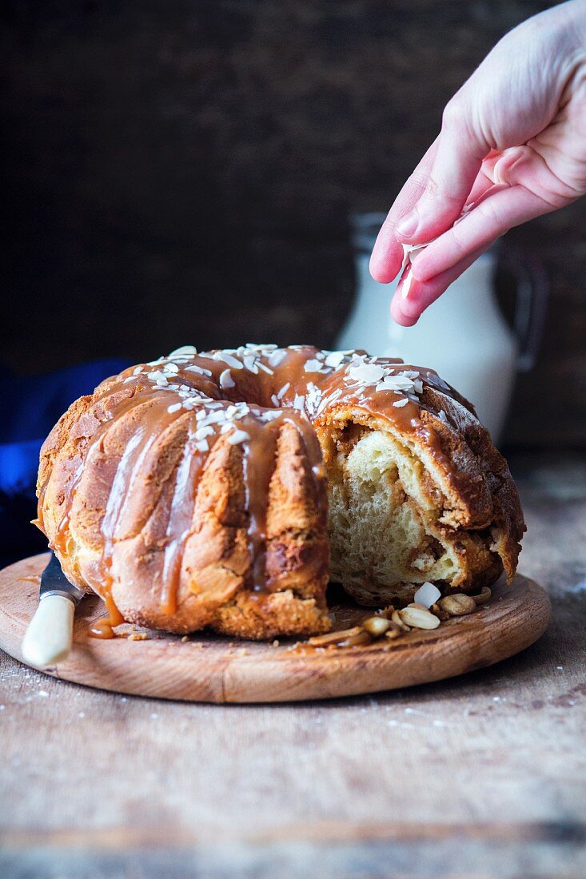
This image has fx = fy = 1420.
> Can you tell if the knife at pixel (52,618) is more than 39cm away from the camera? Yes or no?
yes
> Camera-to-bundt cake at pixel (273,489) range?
~65.9cm
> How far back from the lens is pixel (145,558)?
~65.5cm
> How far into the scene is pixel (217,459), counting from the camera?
~65.9cm
